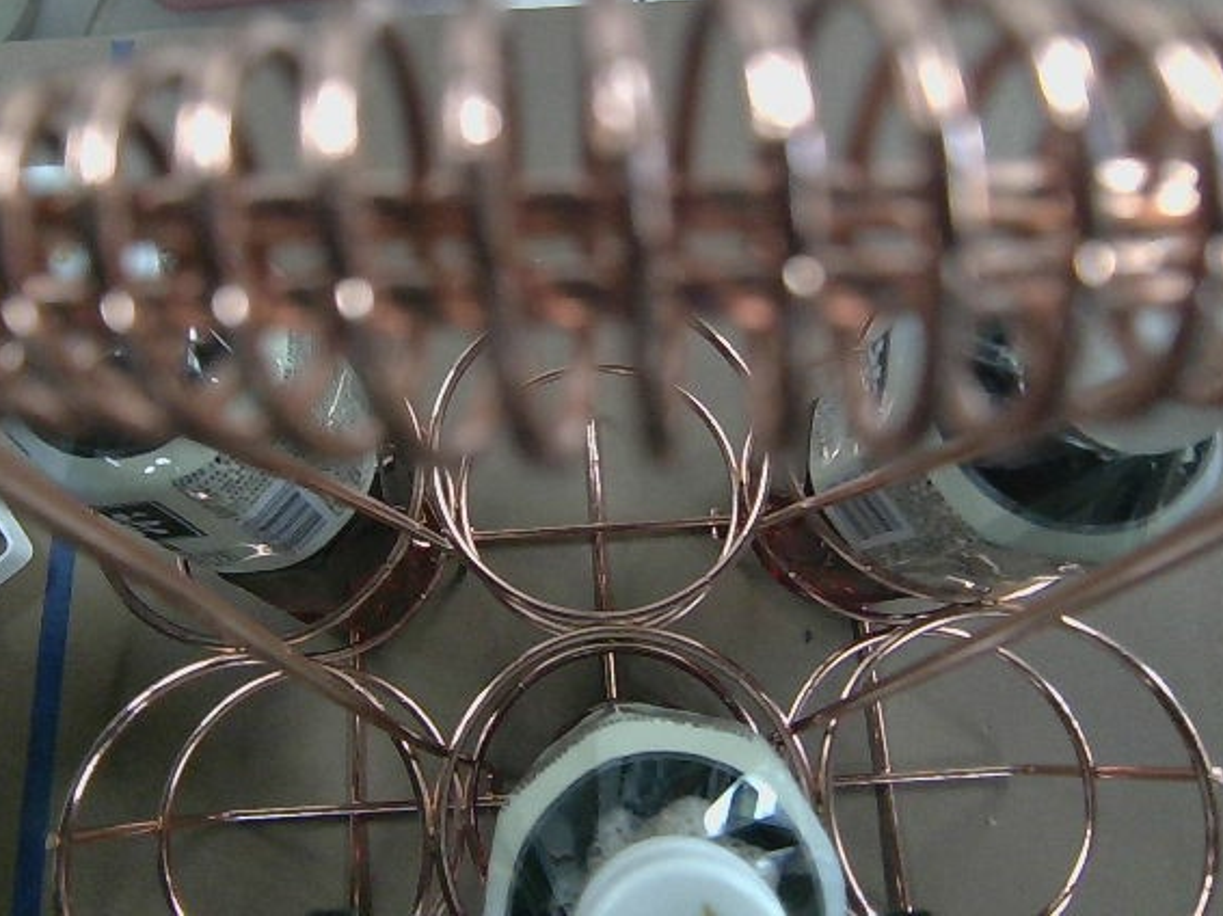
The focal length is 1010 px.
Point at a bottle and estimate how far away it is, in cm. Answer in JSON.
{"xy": [660, 813], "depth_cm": 15.7}
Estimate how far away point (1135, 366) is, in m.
0.108
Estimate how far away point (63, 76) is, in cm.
43.0
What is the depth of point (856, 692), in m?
0.335
